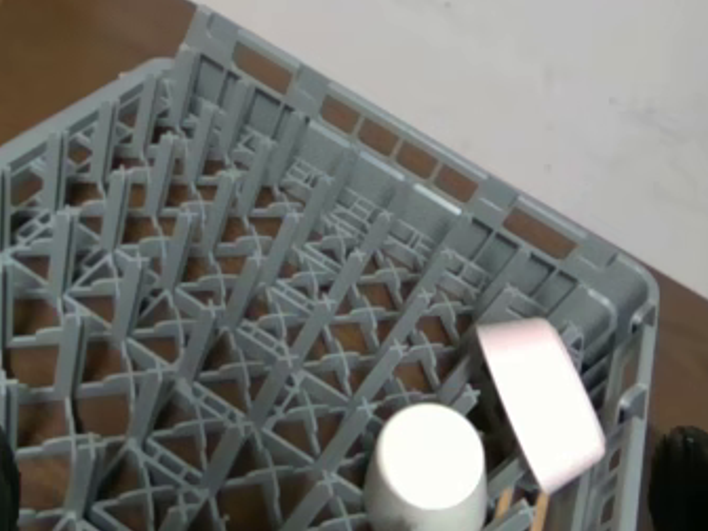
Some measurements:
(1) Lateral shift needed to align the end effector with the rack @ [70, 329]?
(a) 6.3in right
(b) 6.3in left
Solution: (b)
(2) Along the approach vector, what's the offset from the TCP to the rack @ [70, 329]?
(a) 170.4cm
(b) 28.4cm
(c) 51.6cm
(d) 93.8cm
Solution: (b)
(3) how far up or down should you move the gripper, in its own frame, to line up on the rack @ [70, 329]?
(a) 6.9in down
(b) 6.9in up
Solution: (a)
